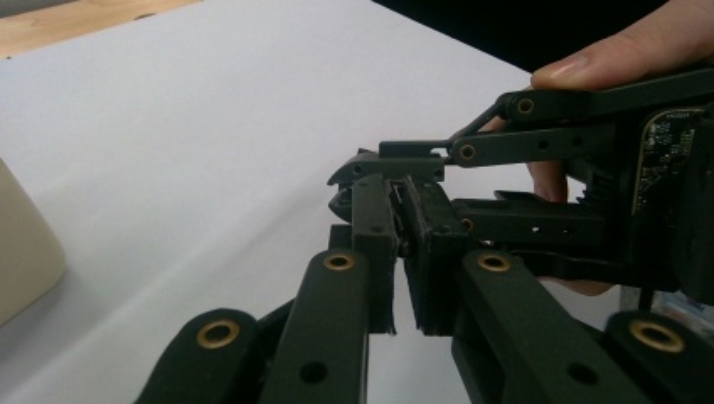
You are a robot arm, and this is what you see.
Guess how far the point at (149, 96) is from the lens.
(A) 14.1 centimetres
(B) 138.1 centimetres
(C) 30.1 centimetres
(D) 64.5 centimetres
(C)
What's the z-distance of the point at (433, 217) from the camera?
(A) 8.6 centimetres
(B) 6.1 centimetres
(A)
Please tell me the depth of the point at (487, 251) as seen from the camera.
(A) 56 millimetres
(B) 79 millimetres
(B)
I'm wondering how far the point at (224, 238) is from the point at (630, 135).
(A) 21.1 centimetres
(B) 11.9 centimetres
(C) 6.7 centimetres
(A)
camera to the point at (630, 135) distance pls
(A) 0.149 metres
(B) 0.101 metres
(B)
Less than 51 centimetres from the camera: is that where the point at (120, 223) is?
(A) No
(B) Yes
(B)
